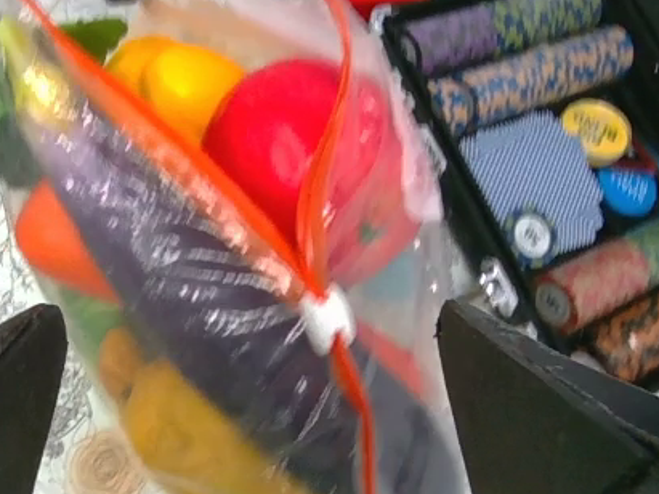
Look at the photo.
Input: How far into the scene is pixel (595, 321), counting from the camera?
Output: 47.1 cm.
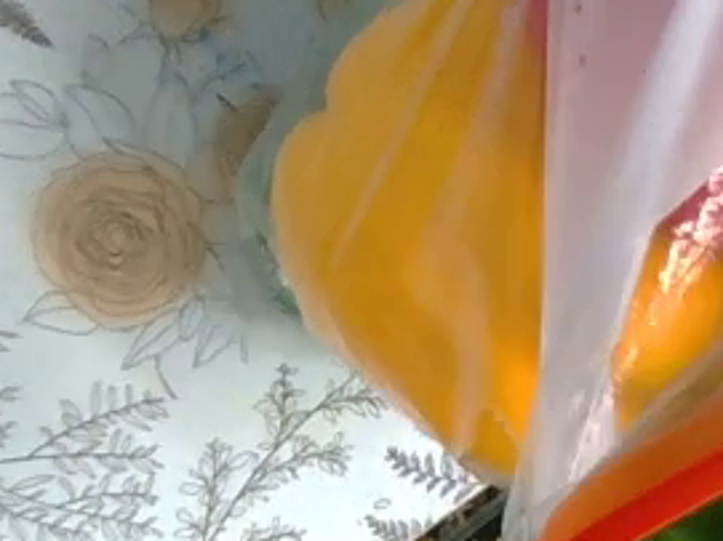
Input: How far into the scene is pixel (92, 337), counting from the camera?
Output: 28.5 cm.
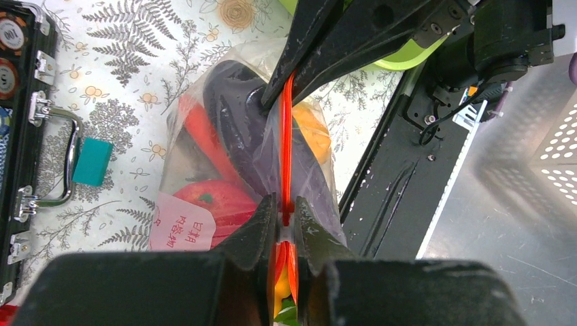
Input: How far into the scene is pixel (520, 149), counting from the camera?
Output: 45.2 cm.
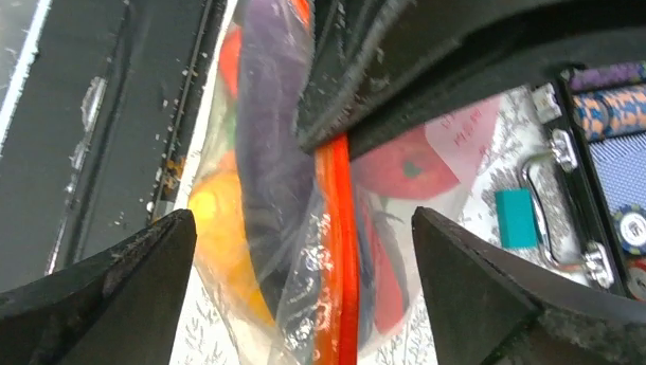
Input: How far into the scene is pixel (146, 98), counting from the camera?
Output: 36.3 cm.
